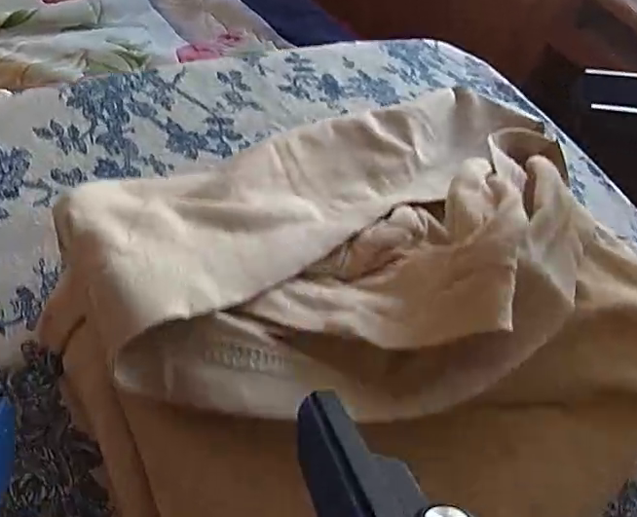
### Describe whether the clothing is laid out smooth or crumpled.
Crumpled and bunched up

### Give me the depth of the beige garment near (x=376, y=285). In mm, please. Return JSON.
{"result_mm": 172}

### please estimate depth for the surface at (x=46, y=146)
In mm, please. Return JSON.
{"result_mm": 230}

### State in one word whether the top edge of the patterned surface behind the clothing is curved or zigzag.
Curved

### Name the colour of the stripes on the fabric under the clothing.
No stripes; it has blue flowers

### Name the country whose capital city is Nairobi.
Kenya

